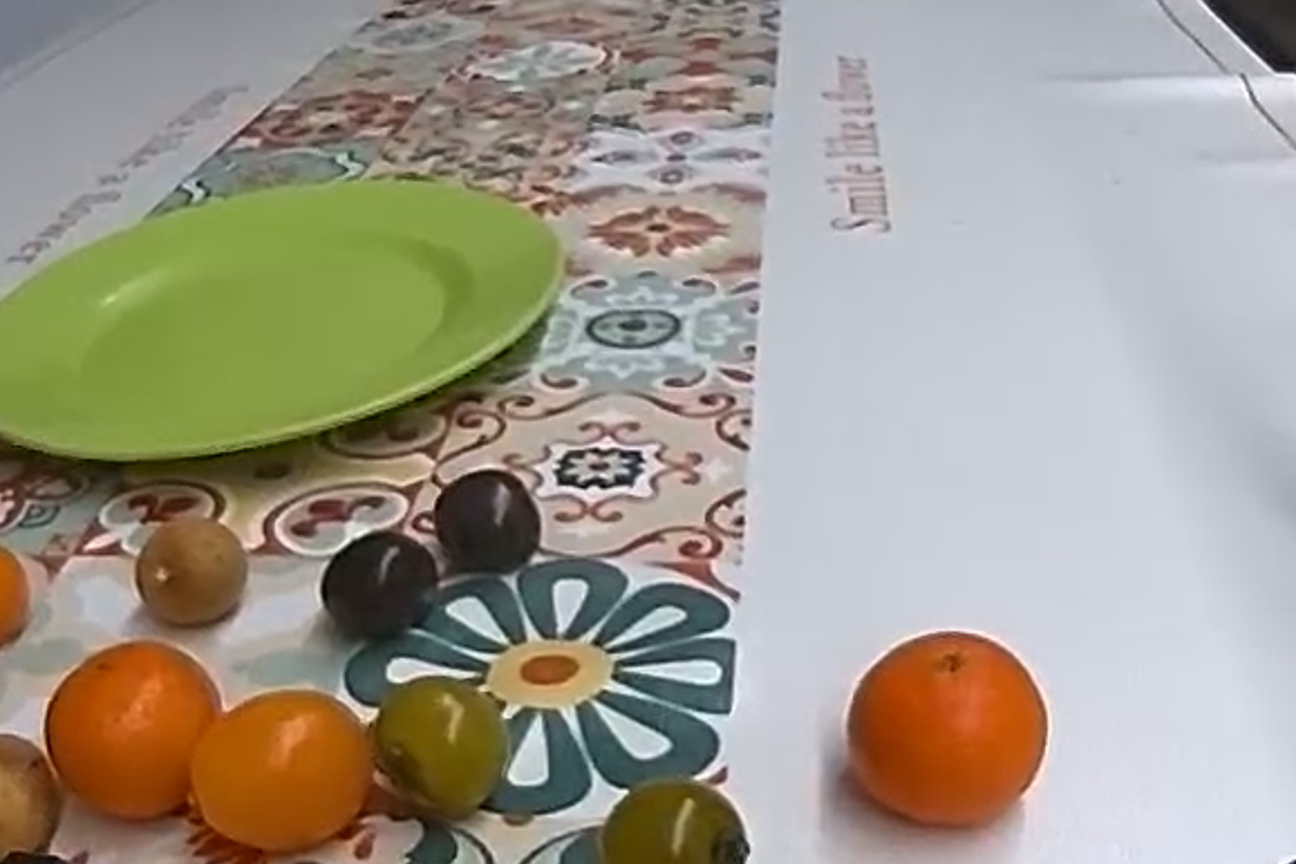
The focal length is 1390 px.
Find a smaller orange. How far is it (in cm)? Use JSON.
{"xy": [276, 764], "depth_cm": 26.4}
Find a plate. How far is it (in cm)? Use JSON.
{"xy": [289, 310], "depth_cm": 49.3}
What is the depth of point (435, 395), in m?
0.44
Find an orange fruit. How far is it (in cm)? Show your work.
Position in the image: (947, 724)
Endpoints: (847, 729), (1046, 729)
Span in pixels = 1046 - 847 = 199 px
Physical span ≈ 4.0 cm
Distance from the camera = focal length * physical span / span in pixels = 1390 * 4.0 / 199 = 27.9 cm
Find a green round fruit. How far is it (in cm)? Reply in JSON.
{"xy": [674, 844], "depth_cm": 24.6}
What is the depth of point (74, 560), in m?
0.37
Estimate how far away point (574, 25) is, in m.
0.87
